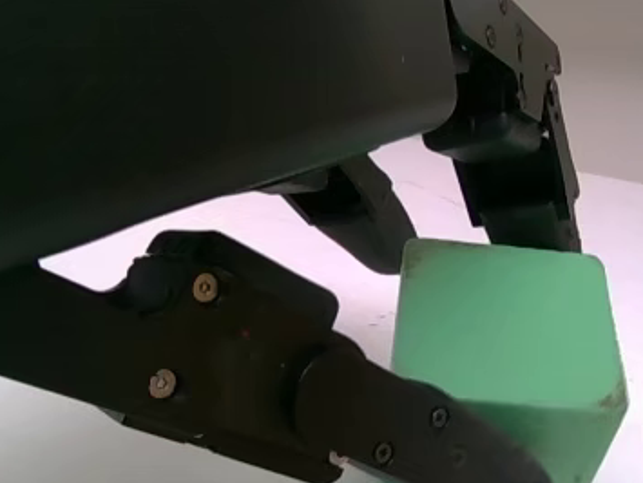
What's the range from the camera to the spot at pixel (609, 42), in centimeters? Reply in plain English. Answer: It's 48.6 cm away.
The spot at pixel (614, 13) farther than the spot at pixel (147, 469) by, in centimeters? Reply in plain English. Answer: Something like 29.2 cm.
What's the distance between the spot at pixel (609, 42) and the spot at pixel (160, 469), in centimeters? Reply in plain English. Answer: Approximately 43.3 cm.
